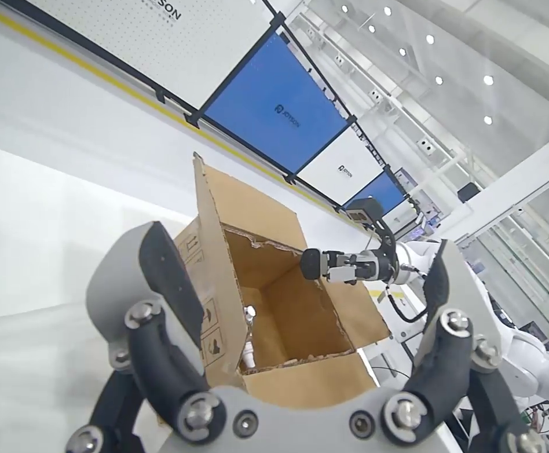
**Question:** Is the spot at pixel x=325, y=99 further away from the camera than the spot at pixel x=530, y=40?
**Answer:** no

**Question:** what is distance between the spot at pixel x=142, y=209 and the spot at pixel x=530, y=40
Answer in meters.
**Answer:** approx. 6.44 meters

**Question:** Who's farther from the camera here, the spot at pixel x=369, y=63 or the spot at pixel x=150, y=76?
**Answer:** the spot at pixel x=369, y=63

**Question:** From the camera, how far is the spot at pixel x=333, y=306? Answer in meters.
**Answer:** approx. 0.56 meters

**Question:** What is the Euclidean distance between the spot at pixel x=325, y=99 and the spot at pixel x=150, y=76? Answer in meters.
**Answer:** approx. 1.60 meters

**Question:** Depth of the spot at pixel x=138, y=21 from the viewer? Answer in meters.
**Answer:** approx. 1.90 meters

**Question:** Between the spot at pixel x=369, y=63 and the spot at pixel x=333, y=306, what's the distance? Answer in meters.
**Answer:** approx. 7.68 meters

